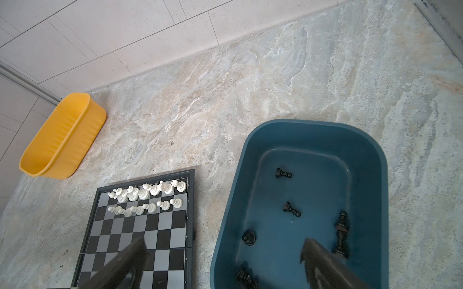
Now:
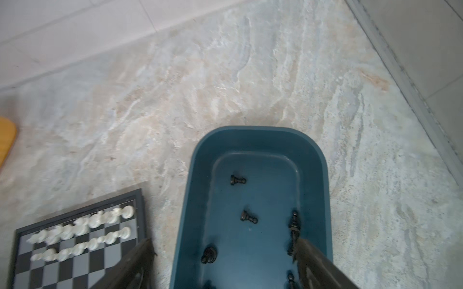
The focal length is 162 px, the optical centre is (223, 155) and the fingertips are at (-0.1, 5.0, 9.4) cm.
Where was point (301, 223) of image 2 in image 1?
[350, 225]
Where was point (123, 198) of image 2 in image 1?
[178, 175]
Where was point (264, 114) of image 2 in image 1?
[315, 116]
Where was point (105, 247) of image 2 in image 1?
[159, 213]
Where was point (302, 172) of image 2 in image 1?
[354, 174]
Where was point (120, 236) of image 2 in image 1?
[173, 205]
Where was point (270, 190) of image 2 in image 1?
[317, 187]
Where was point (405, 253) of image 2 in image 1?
out of view
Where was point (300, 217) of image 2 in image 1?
[349, 219]
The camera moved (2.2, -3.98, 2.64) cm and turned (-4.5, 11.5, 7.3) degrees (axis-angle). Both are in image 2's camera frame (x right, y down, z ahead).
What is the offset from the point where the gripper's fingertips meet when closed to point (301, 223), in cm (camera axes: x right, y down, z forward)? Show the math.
Same point in image 1: (350, 225)
Lens distortion: small
Corrected for the turn = (350, 225) rotated by (4.5, -11.5, -7.3) degrees = (308, 191)
Parallax in y = 191 - 223 = -32 px
Pixels from centre = 191 - 155 = 36 px
Depth = (focal length · move down - pixels from centre · move ahead) / parallax = (162 · (-3.98) - 36 · 2.64) / (-32) = (-644.76 - 95.04) / (-32) = -739.8 / (-32) = 23.1 cm
Right of the camera ≈ 11.2 cm
Down from the camera ≈ 9.0 cm
Offset = (right, down, depth) - fingertips = (11.2, 9.0, 23.1) - (-0.1, 5.0, 9.4) = (11.3, 4.0, 13.7) cm
Between the fingers? no
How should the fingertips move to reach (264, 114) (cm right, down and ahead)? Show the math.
Same point in image 1: (315, 116)
Lens distortion: small
Corrected for the turn = (315, 116) rotated by (4.5, -11.5, -7.3) degrees = (272, 97)
Parallax in y = 97 - 114 = -17 px
Pixels from centre = 97 - 155 = -58 px
Depth = (focal length · move down - pixels from centre · move ahead) / parallax = (162 · (-3.98) - (-58) · 2.64) / (-17) = (-644.76 - (-153.12)) / (-17) = -491.64 / (-17) = 28.9 cm
Right of the camera ≈ 7.3 cm
Down from the camera ≈ -6.8 cm
Offset = (right, down, depth) - fingertips = (7.3, -6.8, 28.9) - (-0.1, 5.0, 9.4) = (7.4, -11.8, 19.5) cm
Between the fingers? no
